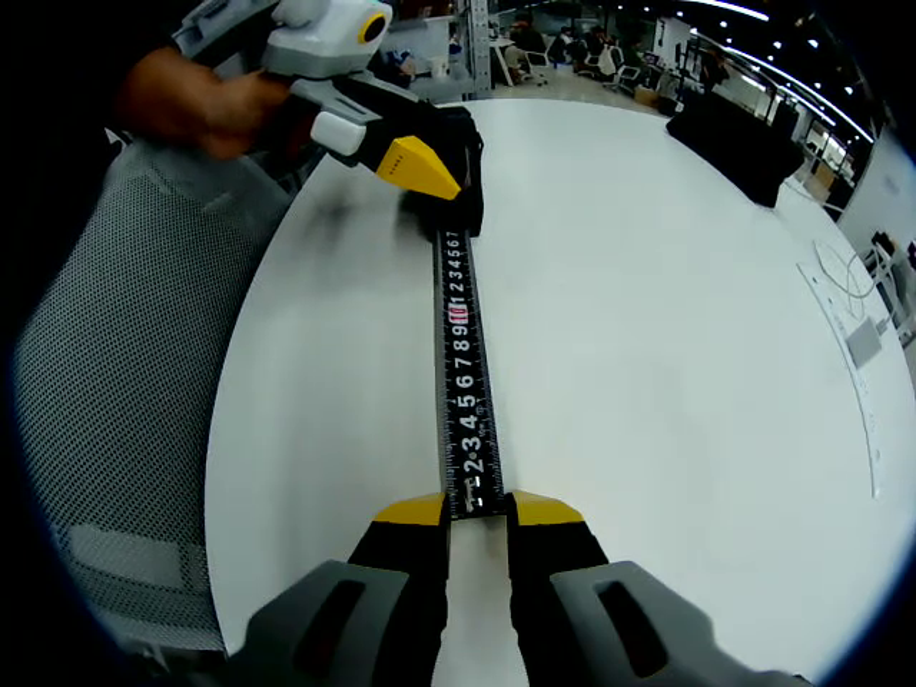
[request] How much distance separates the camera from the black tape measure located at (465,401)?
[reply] Roughly 13.0 cm
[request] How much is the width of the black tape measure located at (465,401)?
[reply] Roughly 2.2 cm
